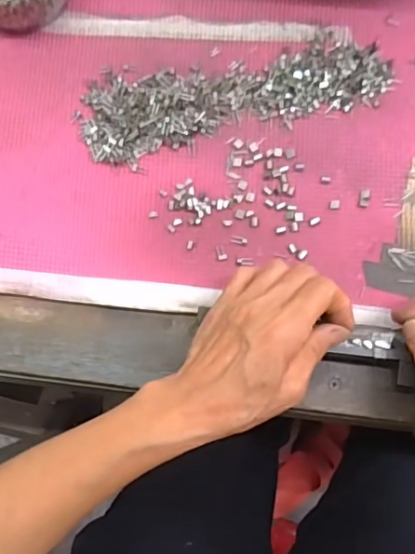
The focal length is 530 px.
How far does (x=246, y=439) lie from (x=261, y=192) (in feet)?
0.939

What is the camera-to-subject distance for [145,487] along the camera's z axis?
0.555 metres

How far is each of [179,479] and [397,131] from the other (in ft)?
1.296

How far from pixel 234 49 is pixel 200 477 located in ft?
1.352

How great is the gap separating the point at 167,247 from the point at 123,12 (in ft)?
0.673

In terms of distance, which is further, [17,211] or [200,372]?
[17,211]

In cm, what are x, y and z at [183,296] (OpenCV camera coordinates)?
(-1.8, 1.6, 39.2)

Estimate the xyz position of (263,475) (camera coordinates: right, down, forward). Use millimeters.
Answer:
(63, 224, 570)

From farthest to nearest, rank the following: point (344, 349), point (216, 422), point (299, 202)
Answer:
1. point (299, 202)
2. point (344, 349)
3. point (216, 422)

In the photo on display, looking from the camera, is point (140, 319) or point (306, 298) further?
point (140, 319)

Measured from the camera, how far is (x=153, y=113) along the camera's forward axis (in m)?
0.429

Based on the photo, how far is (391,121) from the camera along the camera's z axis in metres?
0.436

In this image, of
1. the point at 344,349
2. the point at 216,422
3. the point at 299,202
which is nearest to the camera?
the point at 216,422

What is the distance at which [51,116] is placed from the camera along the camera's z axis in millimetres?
434

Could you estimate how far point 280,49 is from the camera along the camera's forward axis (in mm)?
451

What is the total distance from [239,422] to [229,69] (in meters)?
0.282

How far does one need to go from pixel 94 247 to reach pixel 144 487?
299mm

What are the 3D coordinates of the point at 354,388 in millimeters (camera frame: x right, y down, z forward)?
(106, 83, 384)

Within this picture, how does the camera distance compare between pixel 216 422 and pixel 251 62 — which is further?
pixel 251 62

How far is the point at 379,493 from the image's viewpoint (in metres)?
0.519

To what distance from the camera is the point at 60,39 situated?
458 millimetres

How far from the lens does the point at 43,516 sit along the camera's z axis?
29.5cm

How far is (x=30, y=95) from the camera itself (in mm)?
440
